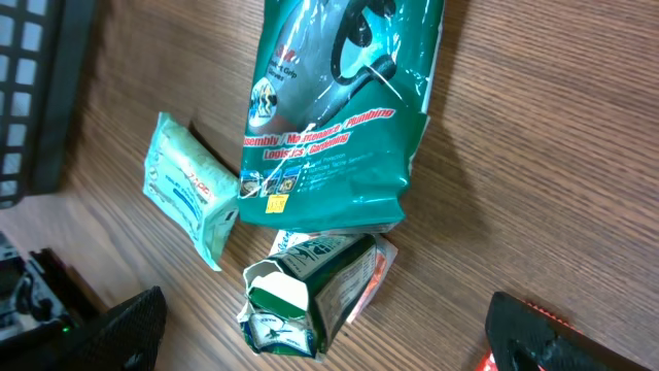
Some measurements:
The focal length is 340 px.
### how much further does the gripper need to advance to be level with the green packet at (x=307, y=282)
0.023 m

